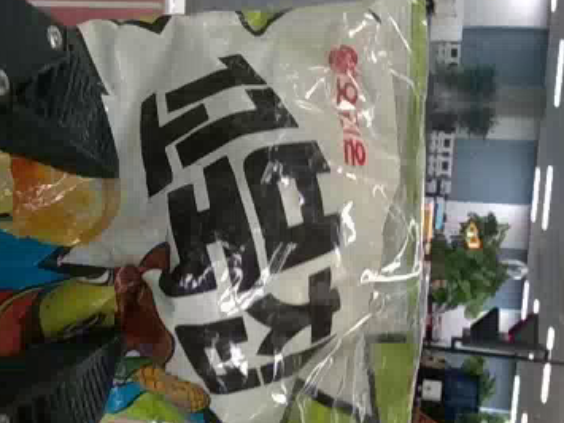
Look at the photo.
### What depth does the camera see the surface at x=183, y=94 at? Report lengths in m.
0.172 meters

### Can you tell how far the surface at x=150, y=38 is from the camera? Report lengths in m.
0.177 meters

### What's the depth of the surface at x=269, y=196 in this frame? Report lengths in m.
0.166 meters

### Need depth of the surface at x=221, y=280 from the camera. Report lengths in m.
0.163 meters

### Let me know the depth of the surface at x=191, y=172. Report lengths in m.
0.168 meters

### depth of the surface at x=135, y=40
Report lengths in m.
0.177 meters

